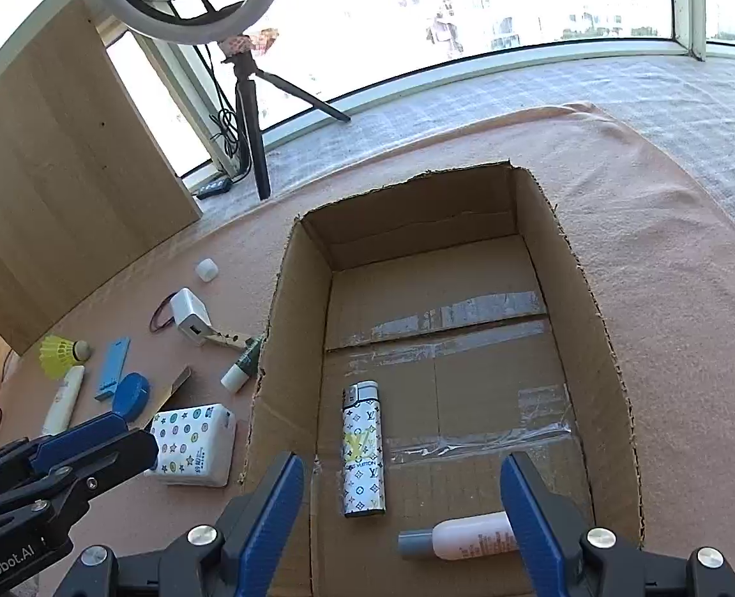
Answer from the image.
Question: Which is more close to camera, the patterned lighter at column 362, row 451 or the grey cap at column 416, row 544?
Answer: the grey cap

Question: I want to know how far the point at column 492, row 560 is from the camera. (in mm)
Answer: approximately 154 mm

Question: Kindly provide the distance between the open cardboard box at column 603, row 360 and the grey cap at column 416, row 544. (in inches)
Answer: approximately 4.8 in

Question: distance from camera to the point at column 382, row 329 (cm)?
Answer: approximately 26.9 cm

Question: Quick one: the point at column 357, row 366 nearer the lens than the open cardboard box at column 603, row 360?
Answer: nope

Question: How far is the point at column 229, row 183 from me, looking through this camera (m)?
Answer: approximately 0.551 m

